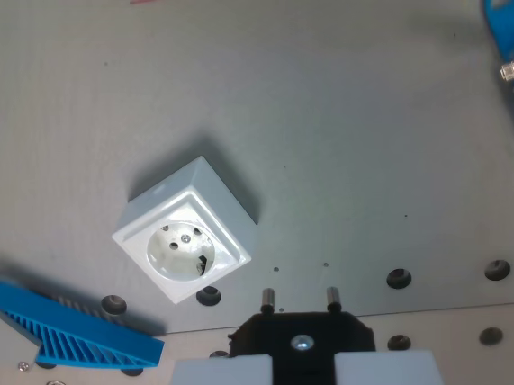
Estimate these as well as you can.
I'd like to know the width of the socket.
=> 7.2 cm.
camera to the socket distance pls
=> 33.8 cm.
